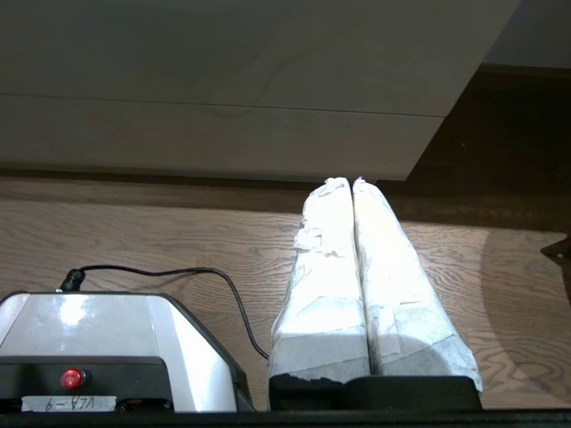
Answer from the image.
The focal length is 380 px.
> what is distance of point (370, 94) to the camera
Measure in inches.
The depth is 21.6 in.
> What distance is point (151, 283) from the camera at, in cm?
Maybe 86.5 cm.
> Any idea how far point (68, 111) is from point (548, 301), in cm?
That's roughly 106.6 cm.
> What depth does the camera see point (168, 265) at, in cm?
It's 87.7 cm away.
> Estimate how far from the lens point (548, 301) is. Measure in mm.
The depth is 840 mm.
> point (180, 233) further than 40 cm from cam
yes
